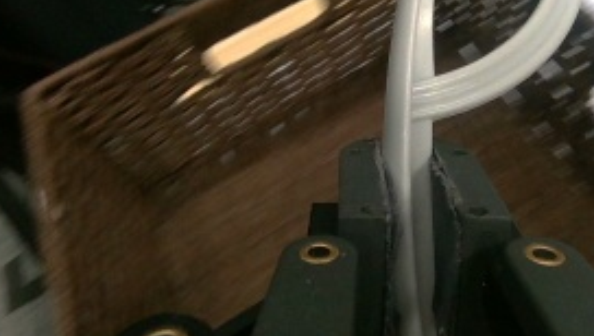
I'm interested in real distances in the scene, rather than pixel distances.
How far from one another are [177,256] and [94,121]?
0.100 meters

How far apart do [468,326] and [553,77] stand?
8.51 inches

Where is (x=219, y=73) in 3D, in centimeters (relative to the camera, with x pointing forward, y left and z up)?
(30.5, 4.8, 6.0)

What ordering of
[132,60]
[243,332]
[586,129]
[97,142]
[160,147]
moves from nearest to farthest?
[243,332]
[586,129]
[132,60]
[97,142]
[160,147]

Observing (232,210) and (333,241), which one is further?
(232,210)

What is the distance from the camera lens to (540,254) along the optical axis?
0.068 m

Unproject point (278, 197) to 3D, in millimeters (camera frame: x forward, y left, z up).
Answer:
(325, 11, -20)

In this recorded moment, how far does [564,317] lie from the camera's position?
5.4 cm

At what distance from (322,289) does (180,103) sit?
0.869 ft

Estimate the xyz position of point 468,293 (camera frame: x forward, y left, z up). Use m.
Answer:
(0.077, -0.029, -0.021)

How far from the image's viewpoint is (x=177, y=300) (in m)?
0.303

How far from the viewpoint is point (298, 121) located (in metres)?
0.350

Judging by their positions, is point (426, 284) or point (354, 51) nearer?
point (426, 284)

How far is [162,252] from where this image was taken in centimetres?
32.1

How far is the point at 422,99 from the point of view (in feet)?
0.337

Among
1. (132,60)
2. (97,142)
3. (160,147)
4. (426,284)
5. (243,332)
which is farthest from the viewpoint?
(160,147)

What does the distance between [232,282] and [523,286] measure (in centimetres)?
26.2

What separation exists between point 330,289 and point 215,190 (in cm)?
28.5

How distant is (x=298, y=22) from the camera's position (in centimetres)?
31.3

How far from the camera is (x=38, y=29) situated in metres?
1.120

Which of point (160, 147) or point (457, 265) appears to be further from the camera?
point (160, 147)

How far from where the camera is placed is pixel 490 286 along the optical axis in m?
0.074

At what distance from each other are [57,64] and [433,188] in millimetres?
1287
